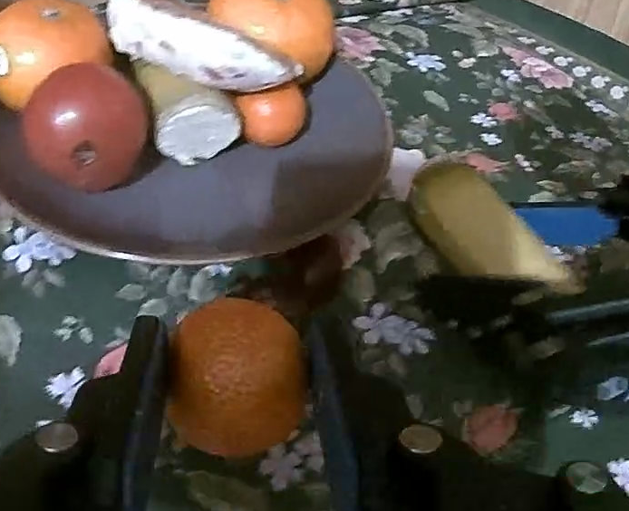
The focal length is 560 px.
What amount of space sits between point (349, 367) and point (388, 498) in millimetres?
31

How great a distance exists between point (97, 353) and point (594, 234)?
19.5 centimetres

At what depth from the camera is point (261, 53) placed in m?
0.210

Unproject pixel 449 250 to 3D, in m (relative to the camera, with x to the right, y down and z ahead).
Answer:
(0.054, -0.001, 0.217)

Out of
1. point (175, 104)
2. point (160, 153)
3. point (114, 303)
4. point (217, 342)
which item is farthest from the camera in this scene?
point (160, 153)

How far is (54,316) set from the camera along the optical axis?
7.04 inches

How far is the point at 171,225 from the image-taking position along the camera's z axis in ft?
0.687

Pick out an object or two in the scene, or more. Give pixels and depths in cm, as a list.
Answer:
- dark brown plate (241, 215): 22.1 cm

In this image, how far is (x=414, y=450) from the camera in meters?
0.079

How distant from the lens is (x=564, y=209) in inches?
8.42

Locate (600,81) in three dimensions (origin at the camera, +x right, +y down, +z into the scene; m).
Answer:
(0.237, -0.132, 0.395)

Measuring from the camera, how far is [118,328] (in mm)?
183

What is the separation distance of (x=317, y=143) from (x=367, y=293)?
0.084m

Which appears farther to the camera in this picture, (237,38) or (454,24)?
(454,24)

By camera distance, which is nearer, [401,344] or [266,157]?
[401,344]

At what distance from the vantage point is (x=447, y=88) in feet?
1.092

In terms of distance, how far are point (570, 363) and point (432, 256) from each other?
9.7 centimetres

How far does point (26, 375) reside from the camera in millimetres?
163
